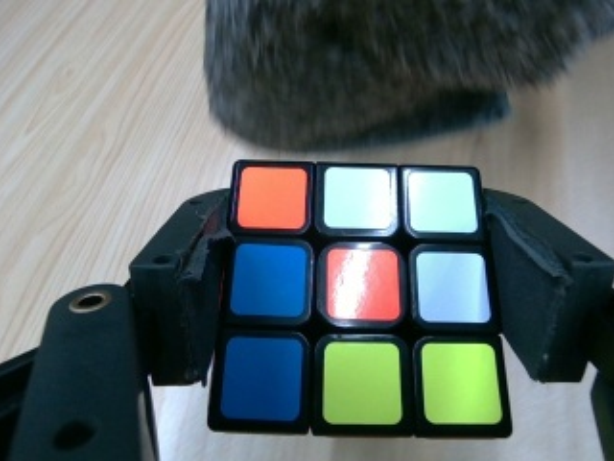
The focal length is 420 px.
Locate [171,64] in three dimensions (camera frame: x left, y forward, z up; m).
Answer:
(0.097, 0.303, 0.119)

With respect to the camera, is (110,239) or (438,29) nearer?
(438,29)

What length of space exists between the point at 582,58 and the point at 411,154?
11.6cm

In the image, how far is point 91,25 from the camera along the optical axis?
0.356 meters

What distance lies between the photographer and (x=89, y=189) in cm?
25.3

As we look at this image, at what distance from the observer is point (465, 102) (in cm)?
22.6

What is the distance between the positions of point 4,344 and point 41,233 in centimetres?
6.4

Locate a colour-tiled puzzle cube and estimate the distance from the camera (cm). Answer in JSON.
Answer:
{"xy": [361, 296], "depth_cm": 8.9}

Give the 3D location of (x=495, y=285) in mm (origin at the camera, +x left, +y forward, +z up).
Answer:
(-41, 88, -12)

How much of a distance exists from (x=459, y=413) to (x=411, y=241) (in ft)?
0.120

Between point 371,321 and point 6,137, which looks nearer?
point 371,321

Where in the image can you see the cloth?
(380, 58)

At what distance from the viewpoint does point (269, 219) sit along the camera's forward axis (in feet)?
0.319

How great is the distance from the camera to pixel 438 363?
0.083 m

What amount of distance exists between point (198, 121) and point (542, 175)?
19.8cm

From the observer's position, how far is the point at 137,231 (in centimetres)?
22.9

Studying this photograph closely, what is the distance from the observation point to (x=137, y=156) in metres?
0.260

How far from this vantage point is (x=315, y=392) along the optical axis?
8.2cm

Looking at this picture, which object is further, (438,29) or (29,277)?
(29,277)
